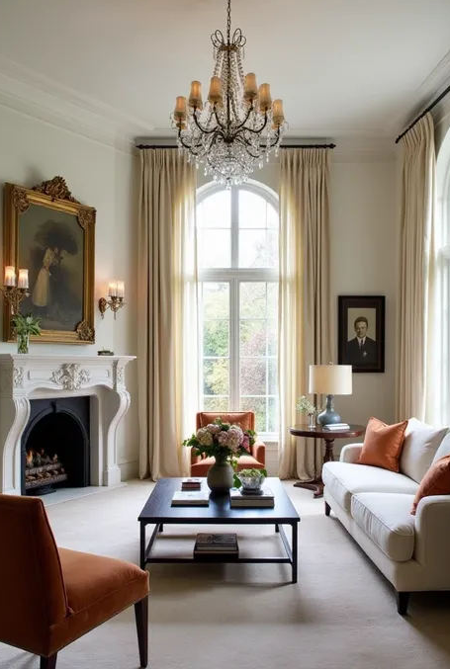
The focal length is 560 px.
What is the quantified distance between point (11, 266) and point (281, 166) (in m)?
3.26

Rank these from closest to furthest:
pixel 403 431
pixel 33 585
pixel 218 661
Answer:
pixel 33 585
pixel 218 661
pixel 403 431

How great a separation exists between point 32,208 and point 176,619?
157 inches

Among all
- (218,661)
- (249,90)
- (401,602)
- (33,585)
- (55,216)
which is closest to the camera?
(33,585)

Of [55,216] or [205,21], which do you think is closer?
[205,21]

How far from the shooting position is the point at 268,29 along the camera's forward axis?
448 cm

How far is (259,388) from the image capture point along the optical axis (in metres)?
6.79

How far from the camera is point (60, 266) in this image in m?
5.76

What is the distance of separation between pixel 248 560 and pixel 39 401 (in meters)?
2.96

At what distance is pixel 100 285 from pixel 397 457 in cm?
357

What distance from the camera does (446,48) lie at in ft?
15.5

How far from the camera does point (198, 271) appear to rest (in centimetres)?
669

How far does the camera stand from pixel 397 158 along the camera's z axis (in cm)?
658

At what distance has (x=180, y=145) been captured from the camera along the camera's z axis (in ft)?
13.5

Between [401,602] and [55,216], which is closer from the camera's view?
[401,602]

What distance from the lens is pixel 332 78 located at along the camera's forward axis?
5.30 m

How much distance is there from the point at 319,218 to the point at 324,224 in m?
0.09

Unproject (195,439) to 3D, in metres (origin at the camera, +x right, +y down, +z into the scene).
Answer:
(-0.21, 0.76, 4.08)

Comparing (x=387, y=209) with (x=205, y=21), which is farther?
(x=387, y=209)

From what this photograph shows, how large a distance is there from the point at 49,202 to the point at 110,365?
1791 millimetres

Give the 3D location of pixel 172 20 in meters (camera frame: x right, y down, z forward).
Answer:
(-0.40, -2.42, 4.36)

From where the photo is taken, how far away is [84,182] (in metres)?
6.08

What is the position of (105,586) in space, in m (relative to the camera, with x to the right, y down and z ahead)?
(-0.51, 1.08, 2.41)
